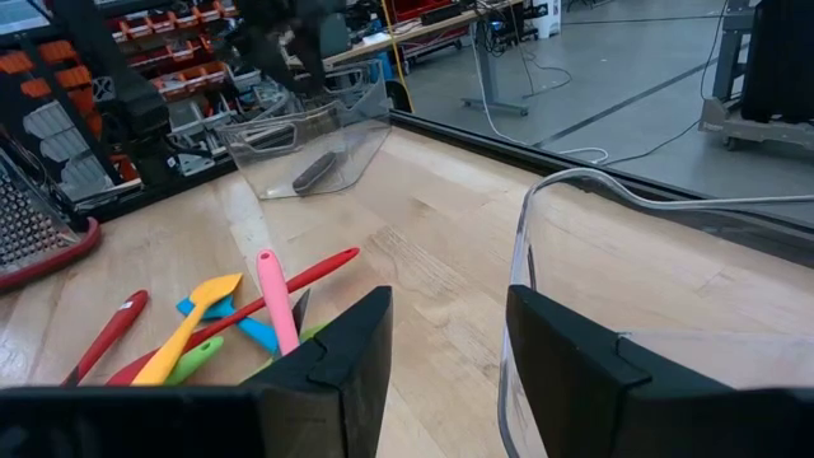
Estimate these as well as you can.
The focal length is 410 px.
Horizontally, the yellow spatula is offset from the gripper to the left.
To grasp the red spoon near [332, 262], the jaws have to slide left.
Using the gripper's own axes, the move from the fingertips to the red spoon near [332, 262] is 7.5 centimeters to the left, 8.9 centimeters down and 21.8 centimeters forward.
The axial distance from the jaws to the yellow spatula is 23.2 centimeters.
